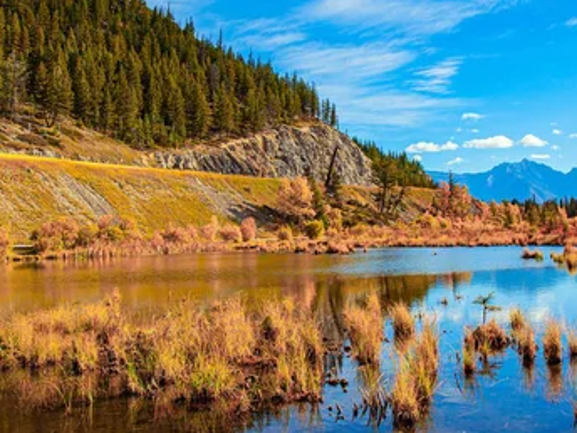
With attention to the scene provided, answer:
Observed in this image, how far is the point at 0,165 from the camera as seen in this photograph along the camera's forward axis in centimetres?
7124

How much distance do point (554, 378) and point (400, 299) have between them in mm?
12037

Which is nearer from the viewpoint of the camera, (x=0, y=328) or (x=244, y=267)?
(x=0, y=328)

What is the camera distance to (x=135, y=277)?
33379mm

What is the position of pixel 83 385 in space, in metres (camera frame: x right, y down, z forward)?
(-4.35, 3.60, 12.13)

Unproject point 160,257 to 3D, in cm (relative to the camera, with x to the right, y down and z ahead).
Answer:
(-1202, 397, 5409)

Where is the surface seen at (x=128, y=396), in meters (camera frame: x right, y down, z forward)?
(-3.20, 3.63, 11.38)

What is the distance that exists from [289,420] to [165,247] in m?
54.1

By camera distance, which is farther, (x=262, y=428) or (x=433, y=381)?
(x=433, y=381)

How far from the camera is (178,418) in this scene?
10.0 meters

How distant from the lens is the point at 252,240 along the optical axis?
261 feet

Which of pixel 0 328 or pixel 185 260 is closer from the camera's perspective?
pixel 0 328

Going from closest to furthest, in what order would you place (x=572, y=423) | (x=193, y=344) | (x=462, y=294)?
1. (x=572, y=423)
2. (x=193, y=344)
3. (x=462, y=294)

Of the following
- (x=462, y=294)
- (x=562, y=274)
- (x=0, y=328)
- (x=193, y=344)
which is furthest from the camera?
(x=562, y=274)

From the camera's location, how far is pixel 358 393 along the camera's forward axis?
11025mm

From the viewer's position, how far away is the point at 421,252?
6113 cm

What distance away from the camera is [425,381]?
408 inches

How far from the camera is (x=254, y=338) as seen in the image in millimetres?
14197

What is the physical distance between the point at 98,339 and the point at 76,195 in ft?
209

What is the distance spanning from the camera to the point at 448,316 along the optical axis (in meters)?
19.0

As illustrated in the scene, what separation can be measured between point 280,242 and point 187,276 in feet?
135

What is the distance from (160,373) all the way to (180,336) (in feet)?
5.54

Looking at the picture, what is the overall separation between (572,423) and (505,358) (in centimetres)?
479
